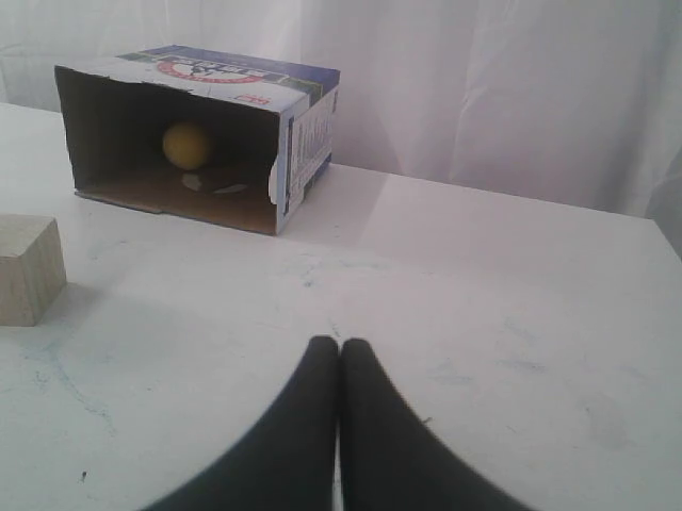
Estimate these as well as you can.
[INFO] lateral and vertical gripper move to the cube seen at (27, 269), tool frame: Left by 219 mm and down by 84 mm.
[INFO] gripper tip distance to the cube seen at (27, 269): 340 mm.
